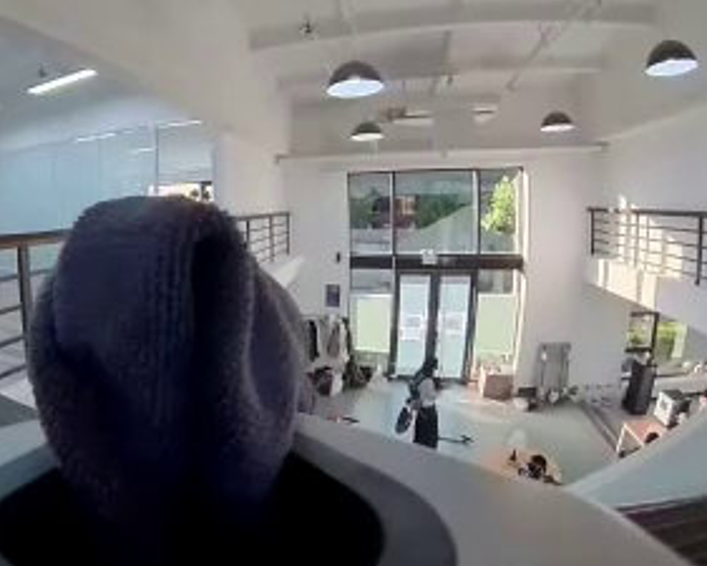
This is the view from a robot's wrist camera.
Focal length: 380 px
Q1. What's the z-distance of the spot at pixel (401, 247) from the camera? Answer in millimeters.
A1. 7760 mm.

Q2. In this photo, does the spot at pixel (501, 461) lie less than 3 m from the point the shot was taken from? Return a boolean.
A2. False

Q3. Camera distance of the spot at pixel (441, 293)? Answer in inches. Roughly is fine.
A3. 312 in.

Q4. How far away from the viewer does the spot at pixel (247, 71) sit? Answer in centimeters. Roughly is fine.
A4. 461 cm.

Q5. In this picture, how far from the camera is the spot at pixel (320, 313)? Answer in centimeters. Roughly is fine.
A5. 783 cm.

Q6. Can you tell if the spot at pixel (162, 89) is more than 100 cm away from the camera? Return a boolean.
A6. True

